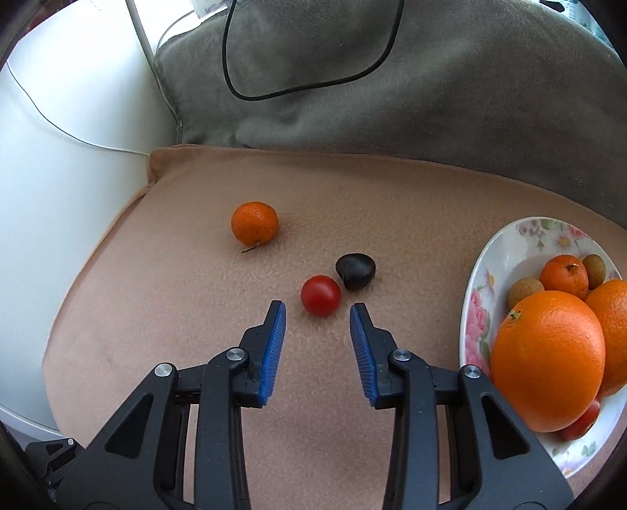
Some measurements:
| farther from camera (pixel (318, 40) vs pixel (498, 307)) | Pixel (318, 40). |
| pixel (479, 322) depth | 3.9 in. |
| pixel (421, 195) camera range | 7.4 in. |
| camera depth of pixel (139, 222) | 10.4 in. |
